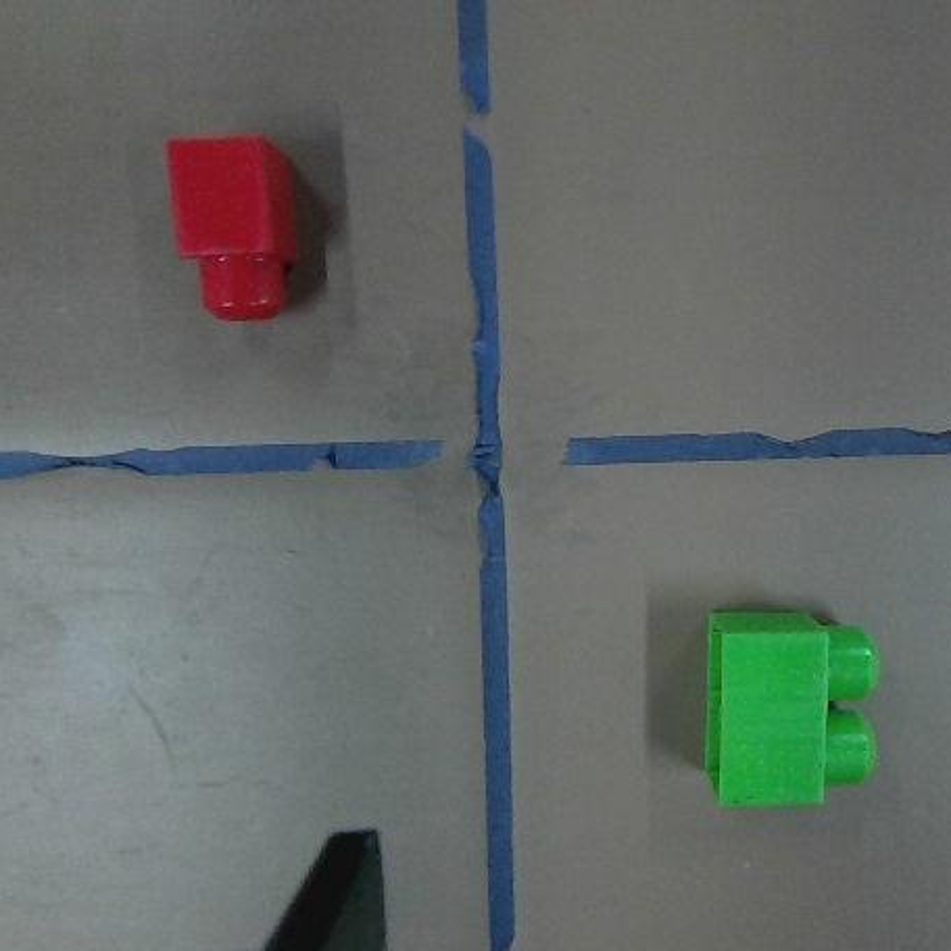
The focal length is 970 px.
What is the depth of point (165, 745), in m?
0.36
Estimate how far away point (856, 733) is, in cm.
34.8
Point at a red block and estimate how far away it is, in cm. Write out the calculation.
Location: (232, 192)
Opposite edges: (228, 139), (241, 320)
Size in pixels = √((241 − 228)² + (320 − 139)²) = 181 px
Actual size ≈ 5.7 cm
Depth = focal length × actual size ÷ size in pixels = 970 × 5.7 ÷ 181 = 30.5 cm
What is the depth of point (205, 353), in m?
0.35
